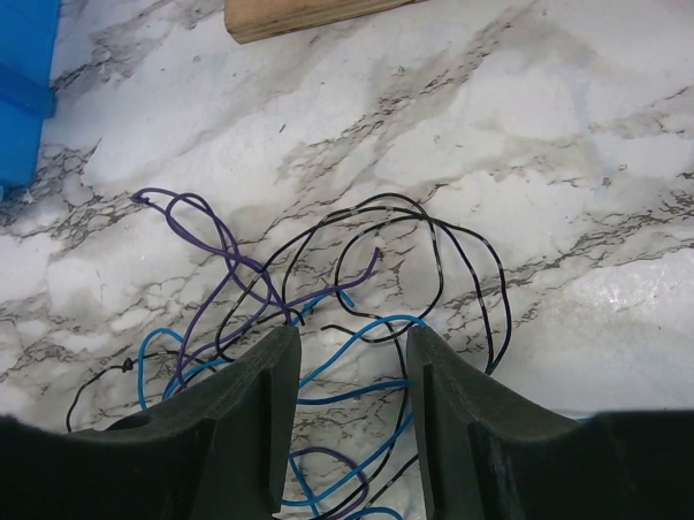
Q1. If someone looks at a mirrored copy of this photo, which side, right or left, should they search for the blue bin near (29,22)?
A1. Right

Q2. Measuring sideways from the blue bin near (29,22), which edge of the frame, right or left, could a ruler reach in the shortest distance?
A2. Left

